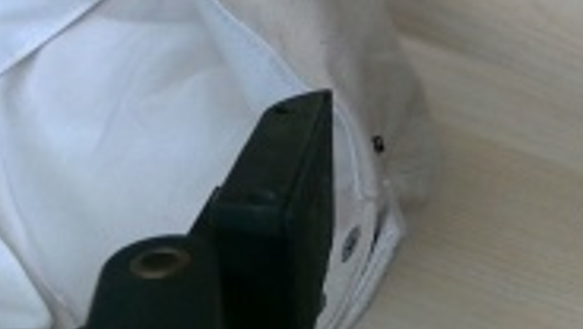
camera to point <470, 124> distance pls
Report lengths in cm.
24.9 centimeters
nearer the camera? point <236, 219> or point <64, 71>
point <236, 219>
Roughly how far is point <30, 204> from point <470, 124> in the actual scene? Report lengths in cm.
16.8 centimeters
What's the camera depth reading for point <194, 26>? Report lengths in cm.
26.5 centimeters
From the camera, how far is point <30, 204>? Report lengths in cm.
28.1 centimeters
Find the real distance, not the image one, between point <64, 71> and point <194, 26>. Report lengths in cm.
5.6 centimeters
